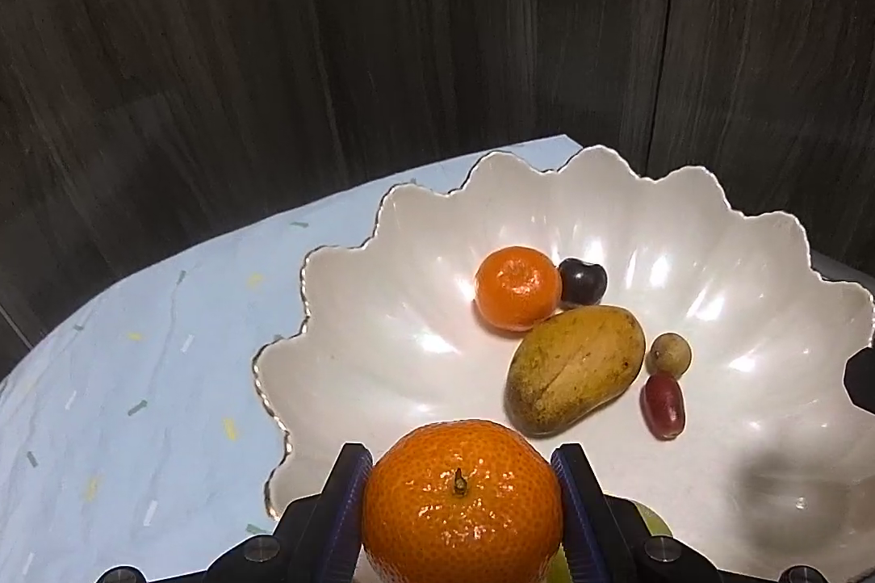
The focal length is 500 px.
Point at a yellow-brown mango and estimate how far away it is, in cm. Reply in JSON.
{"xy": [576, 368], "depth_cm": 21.1}
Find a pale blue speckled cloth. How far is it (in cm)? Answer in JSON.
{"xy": [128, 395], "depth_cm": 25.4}
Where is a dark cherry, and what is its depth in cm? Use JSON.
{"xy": [582, 279], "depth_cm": 26.1}
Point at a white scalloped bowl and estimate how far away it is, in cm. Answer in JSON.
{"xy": [346, 346], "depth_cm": 22.7}
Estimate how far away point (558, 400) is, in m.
0.210
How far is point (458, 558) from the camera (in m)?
0.086
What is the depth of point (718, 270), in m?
0.257
